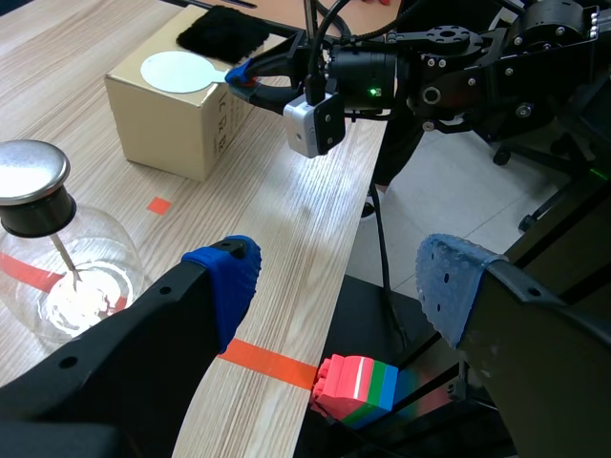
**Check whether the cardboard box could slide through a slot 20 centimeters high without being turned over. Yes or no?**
Yes.

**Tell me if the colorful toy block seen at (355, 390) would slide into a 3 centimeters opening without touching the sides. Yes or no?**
No.

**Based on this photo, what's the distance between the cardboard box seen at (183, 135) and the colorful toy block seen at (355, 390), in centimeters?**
About 28.7 centimeters apart.

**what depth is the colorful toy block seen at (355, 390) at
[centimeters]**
Maybe 26.7 centimeters.

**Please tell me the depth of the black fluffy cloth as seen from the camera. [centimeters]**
About 40.4 centimeters from the camera.

